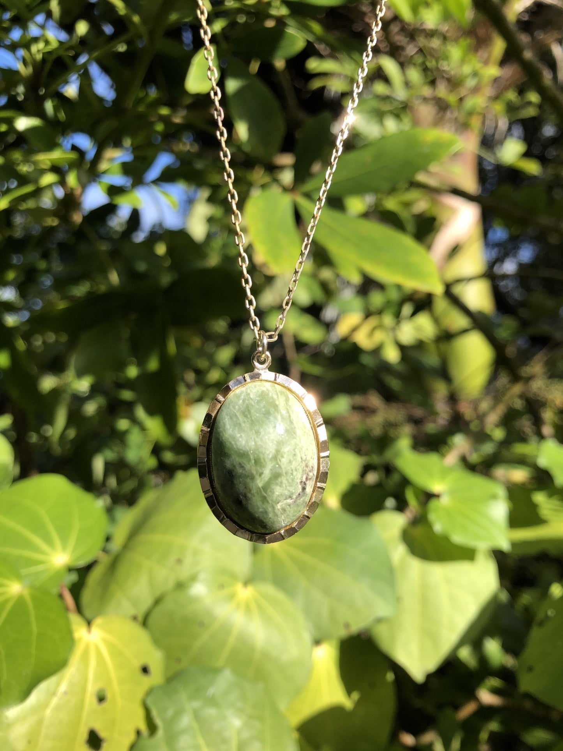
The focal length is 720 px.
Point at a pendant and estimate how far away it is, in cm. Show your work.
Position in the image: (263, 456)
Opposite edges: (263, 541), (265, 352)
Span in the image = sqrt((265 - 263)**2 + (541 - 352)**2) = 189 px
Actual span ~ 3.2 cm
Distance from the camera = focal length * actual span / span in the image = 720 * 3.2 / 189 = 12.2 cm
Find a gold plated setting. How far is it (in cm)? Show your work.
Position in the image: (206, 456)
Opposite edges: (259, 541), (266, 369)
Span in the image = sqrt((266 - 259)**2 + (541 - 369)**2) = 172 px
Actual span ~ 2.9 cm
Distance from the camera = focal length * actual span / span in the image = 720 * 2.9 / 172 = 12.1 cm
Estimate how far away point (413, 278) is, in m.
0.132
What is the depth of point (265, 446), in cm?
11.8
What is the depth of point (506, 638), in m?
0.178
